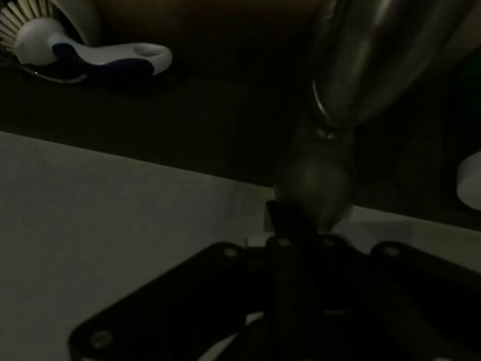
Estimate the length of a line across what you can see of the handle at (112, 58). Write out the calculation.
Actual size: about 10.8 cm
Edges: (53, 51), (169, 65)
Size in pixels = sqrt((169 - 53)^2 + (65 - 51)^2) = 117 px
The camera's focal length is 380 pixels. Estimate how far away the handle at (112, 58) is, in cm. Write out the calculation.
Depth = focal length * actual size / size in pixels = 380 * 10.8 / 117 = 35.1 cm
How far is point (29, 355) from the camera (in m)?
0.326
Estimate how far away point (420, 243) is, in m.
0.321
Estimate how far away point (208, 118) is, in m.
0.389
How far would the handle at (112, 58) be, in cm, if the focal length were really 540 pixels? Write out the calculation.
Depth = focal length * actual size / size in pixels = 540 * 10.8 / 117 = 49.8 cm
